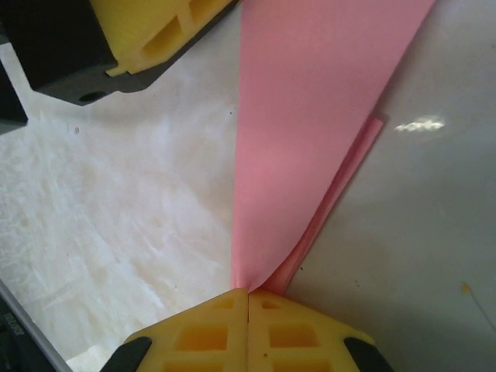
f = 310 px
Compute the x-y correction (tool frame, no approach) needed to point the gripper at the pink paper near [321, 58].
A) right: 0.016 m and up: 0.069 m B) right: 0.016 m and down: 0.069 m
A
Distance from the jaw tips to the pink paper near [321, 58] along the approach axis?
0.006 m
